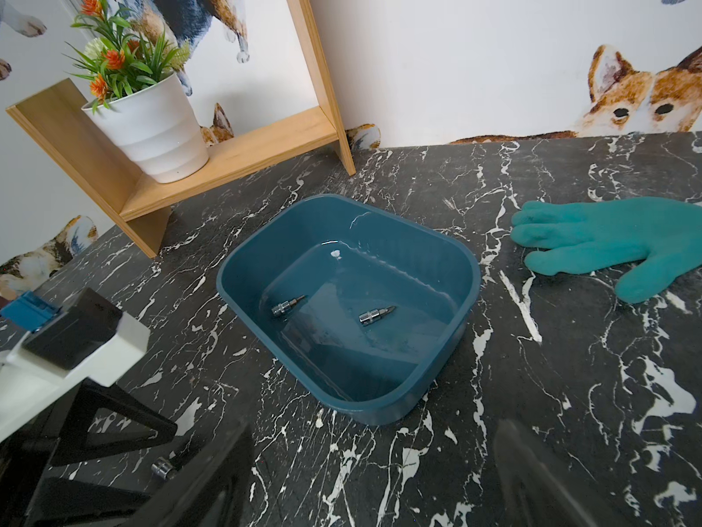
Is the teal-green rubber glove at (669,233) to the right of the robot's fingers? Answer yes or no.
Yes
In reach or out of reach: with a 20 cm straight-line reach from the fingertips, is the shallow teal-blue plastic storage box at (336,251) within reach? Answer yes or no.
No
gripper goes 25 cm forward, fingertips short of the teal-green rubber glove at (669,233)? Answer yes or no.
No
